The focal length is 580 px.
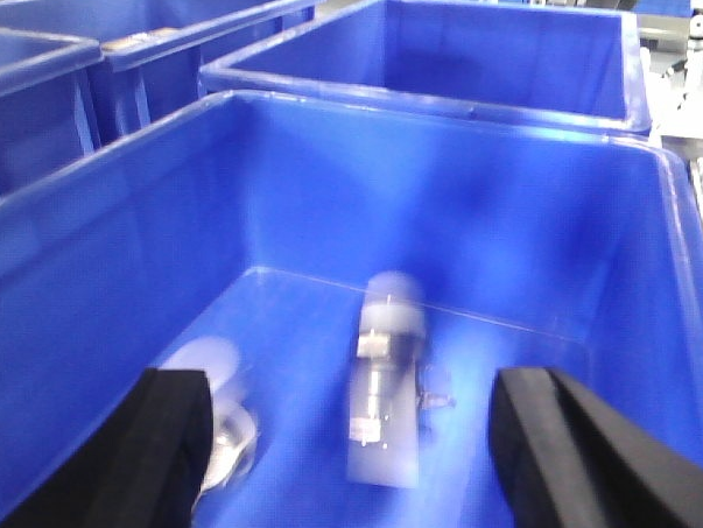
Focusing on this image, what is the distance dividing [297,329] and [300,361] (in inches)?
1.36

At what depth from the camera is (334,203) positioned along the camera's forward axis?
0.446 meters

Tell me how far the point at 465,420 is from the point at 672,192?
0.178 metres

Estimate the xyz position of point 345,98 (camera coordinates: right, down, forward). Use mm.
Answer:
(-4, -118, 409)

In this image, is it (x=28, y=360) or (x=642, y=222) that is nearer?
(x=28, y=360)

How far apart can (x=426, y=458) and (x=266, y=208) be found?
23.1 cm

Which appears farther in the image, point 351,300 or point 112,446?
point 351,300

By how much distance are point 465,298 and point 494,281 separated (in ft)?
0.091

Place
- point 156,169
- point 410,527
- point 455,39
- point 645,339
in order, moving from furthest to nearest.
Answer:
point 455,39 > point 156,169 > point 410,527 > point 645,339

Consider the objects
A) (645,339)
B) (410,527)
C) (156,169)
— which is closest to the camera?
(645,339)

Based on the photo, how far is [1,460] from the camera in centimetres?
29.0

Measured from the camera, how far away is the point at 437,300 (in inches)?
17.91

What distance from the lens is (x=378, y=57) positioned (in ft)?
2.613

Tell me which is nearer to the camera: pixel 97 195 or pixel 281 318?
pixel 97 195

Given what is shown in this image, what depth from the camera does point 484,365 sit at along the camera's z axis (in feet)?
1.334

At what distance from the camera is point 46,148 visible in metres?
0.460

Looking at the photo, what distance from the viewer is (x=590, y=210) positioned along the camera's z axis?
380mm

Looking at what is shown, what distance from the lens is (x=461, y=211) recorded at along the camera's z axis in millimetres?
413

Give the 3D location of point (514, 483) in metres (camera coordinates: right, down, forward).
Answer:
(0.028, 0.037, 0.099)

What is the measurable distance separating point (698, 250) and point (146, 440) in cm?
25.4

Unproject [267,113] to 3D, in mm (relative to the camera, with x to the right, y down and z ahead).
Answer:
(-62, -111, 422)

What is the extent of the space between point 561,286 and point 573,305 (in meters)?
0.017

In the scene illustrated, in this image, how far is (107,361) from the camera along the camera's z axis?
34.9 centimetres
